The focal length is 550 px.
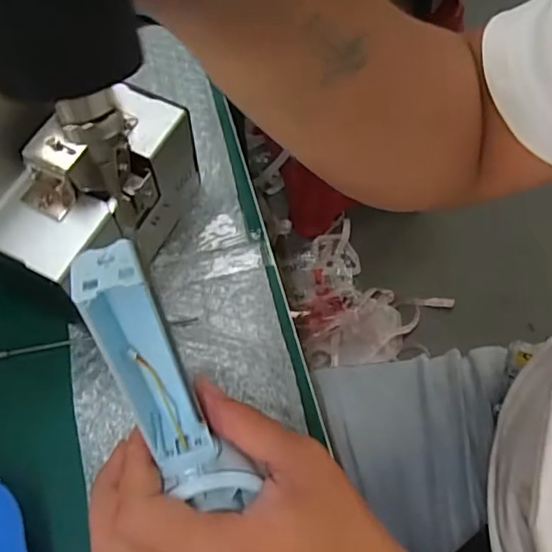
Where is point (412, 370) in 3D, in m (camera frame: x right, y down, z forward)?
(0.125, 0.087, 0.508)

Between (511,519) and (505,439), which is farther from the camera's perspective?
(505,439)

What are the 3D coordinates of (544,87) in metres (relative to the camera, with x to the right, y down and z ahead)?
(0.117, -0.082, 0.241)

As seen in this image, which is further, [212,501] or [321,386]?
[321,386]

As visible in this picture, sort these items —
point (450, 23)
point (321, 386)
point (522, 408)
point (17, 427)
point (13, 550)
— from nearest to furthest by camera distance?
point (13, 550) → point (17, 427) → point (522, 408) → point (321, 386) → point (450, 23)

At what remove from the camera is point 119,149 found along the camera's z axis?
0.288 meters

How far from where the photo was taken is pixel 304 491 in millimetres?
232

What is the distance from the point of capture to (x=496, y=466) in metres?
0.389

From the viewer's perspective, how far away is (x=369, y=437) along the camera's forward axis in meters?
0.460

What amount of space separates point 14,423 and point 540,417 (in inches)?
12.86

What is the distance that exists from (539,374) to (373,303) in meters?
0.736

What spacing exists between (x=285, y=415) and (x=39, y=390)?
0.144 metres

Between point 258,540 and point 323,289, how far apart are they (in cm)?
92.5

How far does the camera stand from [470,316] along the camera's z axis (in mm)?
1120

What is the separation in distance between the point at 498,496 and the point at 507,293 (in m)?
0.818

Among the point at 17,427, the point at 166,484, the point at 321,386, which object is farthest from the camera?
the point at 321,386

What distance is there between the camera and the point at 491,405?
0.437 m

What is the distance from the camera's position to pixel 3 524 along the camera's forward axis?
10.47 inches

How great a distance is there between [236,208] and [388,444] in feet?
0.764

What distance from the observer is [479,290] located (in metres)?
1.119

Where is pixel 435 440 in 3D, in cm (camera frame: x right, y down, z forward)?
(12.8, 13.2, 44.3)

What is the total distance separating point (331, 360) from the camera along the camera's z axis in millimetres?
1065

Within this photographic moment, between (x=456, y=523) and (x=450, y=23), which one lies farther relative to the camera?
(x=450, y=23)
